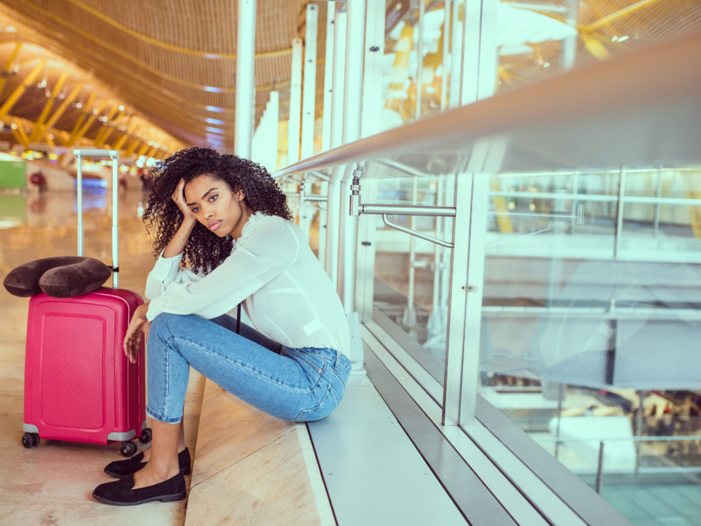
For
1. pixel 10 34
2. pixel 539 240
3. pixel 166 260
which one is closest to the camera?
pixel 166 260

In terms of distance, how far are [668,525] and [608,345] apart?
1.99 meters

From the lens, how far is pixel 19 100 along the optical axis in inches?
1584

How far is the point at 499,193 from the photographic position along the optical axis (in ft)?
16.3

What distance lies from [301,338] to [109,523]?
0.75 metres

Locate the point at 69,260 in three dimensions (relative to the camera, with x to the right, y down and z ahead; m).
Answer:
(-1.05, -0.01, 2.07)

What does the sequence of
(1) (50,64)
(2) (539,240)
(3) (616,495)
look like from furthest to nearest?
(1) (50,64) > (2) (539,240) > (3) (616,495)

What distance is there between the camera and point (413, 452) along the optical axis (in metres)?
1.56

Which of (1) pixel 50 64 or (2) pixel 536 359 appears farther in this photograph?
(1) pixel 50 64

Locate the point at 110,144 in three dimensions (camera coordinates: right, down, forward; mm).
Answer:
(-27974, -13773, 64389)

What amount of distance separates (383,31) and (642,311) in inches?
193

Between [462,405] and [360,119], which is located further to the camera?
[360,119]

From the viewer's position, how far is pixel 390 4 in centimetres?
541

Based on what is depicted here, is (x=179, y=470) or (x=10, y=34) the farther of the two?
(x=10, y=34)

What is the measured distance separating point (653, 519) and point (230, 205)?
6120 mm

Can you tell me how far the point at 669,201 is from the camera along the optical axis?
376 cm

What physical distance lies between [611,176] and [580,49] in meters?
6.76

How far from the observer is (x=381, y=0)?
306 centimetres

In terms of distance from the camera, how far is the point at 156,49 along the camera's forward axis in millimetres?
17386

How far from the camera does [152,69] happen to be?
768 inches

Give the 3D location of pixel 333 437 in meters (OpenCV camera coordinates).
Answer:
(-0.05, 0.52, 1.67)

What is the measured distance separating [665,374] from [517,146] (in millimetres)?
6090

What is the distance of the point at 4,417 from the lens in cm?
224
